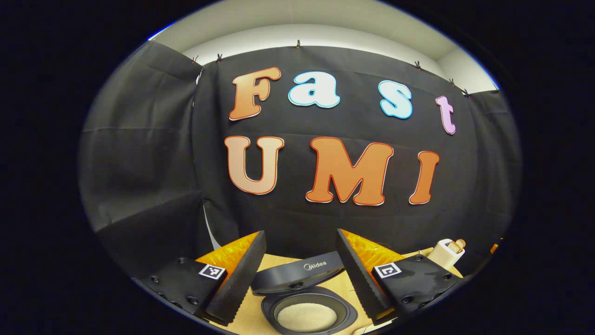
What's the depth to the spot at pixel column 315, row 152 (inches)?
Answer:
24.1 inches
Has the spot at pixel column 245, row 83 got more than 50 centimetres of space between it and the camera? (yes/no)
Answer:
yes
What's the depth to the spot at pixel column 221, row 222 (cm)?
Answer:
82.4 centimetres
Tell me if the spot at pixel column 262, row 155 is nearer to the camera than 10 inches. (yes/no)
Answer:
no
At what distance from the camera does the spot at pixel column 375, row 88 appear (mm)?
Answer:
542 millimetres
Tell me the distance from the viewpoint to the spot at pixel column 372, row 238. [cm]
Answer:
60.9 centimetres
